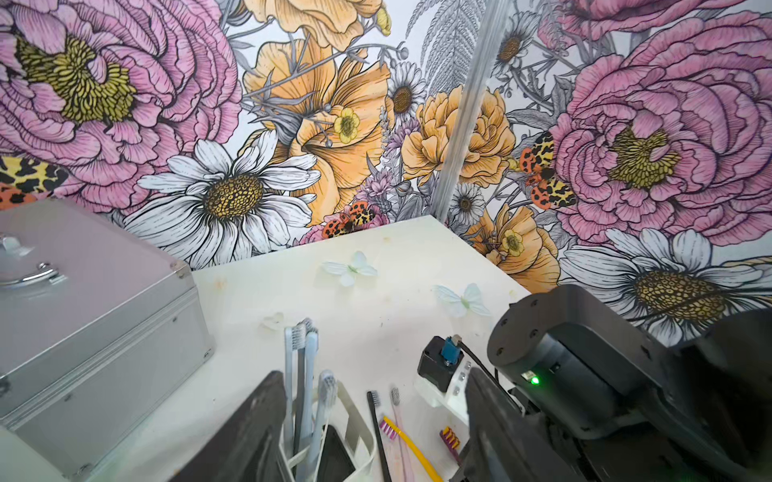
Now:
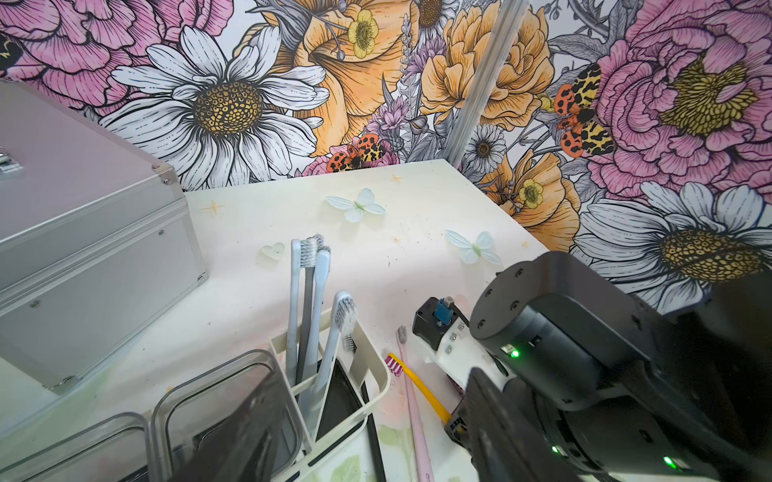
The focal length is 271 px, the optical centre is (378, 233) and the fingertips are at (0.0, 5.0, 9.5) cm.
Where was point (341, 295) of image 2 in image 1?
[324, 374]
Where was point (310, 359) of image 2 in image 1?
[304, 431]
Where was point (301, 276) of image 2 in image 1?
[294, 357]
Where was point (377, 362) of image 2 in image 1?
[366, 430]
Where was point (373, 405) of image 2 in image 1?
[361, 471]
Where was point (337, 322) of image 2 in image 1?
[322, 398]
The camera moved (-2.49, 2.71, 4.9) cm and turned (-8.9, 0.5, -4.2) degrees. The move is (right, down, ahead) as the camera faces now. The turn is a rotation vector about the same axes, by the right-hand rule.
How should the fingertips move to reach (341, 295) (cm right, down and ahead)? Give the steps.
Match in image 1: (324, 374)
Lens distortion: small, but non-square pixels can throw off triangulation
Depth by eye: about 15.6 cm
Right of the camera: about -2.1 cm
Down from the camera: about 3.3 cm
Offset = (right, down, depth) - fingertips = (-2.1, 3.3, 15.6) - (0.0, 5.0, 9.5) = (-2.1, -1.7, 6.1) cm
Between the fingers? no
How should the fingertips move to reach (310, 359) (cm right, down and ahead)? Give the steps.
Match in image 1: (304, 431)
Lens distortion: small
Without the rotation = (304, 431) rotated by (8.9, -0.5, 4.2) degrees = (297, 368)
Shift in x = 297 - 310 = -13 px
Pixels from centre = 297 - 378 = -81 px
Depth = (focal length * move right - pixels from centre * move ahead) / shift = (271 * (-2.49) - (-81) * 4.9) / (-13) = (-674.79 - (-396.9)) / (-13) = -277.89 / (-13) = 21.4 cm
Right of the camera: about -5.3 cm
Down from the camera: about 9.3 cm
Offset = (right, down, depth) - fingertips = (-5.3, 9.3, 21.4) - (0.0, 5.0, 9.5) = (-5.3, 4.3, 11.9) cm
Between the fingers? no
